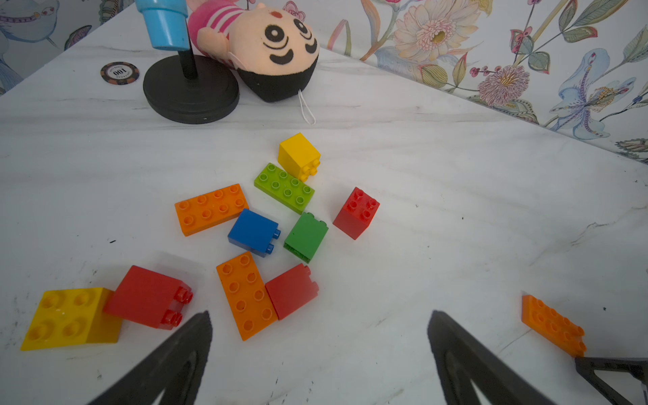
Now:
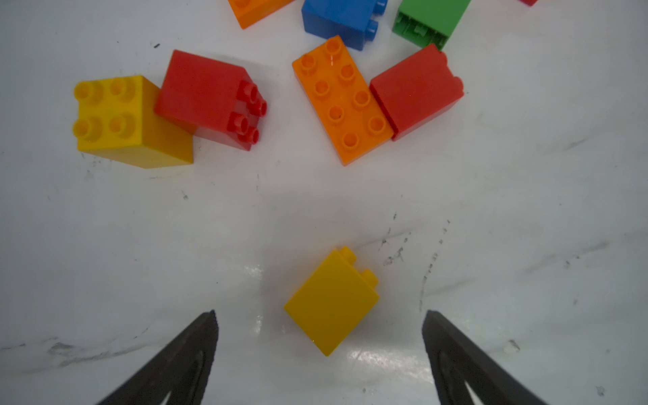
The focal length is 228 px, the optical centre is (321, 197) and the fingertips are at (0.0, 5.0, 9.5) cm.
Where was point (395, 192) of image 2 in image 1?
[278, 360]
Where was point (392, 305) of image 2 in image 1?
out of view
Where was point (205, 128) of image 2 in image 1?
[142, 325]
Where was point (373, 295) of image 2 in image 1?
out of view
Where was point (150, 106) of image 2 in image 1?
[101, 307]
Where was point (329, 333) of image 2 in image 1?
out of view
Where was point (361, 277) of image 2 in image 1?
out of view
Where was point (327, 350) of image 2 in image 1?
out of view
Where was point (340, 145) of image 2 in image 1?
[241, 328]
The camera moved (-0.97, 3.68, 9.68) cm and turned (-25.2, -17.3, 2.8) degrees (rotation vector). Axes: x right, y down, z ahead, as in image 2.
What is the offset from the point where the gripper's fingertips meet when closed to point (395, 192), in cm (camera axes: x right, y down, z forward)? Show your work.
Same point in image 1: (278, 360)
Lens distortion: small, but non-square pixels can throw off triangulation
Depth by eye ≈ 13.0 cm
Right of the camera = (x - centre x) * depth / focal length = (395 - 321) * 13.0 / 228 = 4.2 cm
Down from the camera = (y - centre y) * depth / focal length = (192 - 197) * 13.0 / 228 = -0.3 cm
From the fingertips = (right, down, depth) - fingertips = (4.2, -0.3, 13.0) - (0.0, 5.0, 9.5) = (4.2, -5.3, 3.5) cm
Between the fingers? no
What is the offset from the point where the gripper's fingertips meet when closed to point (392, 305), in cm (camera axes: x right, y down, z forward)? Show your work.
Same point in image 1: out of view, so can't triangulate
Depth by eye ≈ 12.5 cm
Right of the camera ≈ 3.9 cm
Down from the camera ≈ 5.6 cm
From the fingertips = (right, down, depth) - fingertips = (3.9, 5.6, 12.5) - (0.0, 5.0, 9.5) = (3.9, 0.6, 3.0) cm
Between the fingers? no
